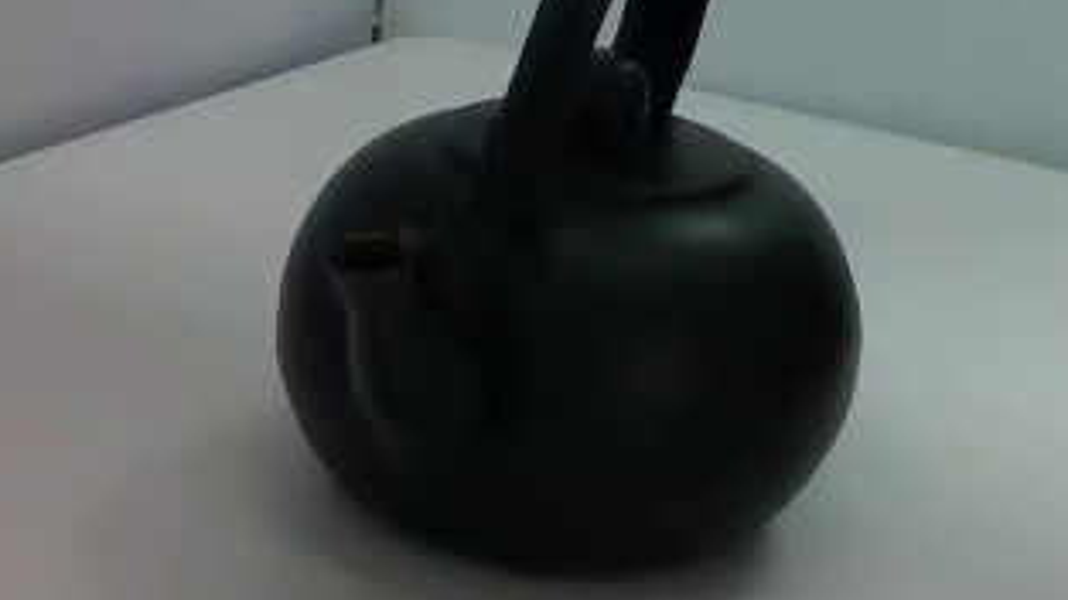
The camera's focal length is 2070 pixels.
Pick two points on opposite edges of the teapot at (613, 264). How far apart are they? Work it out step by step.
Physical span ≈ 11.5 cm
Edges: (448, 111), (821, 456)
Apparent span = √((821 − 448)² + (456 − 111)²) = 508 px
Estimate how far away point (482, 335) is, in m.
0.410
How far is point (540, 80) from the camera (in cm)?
42.5
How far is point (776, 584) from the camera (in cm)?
46.6
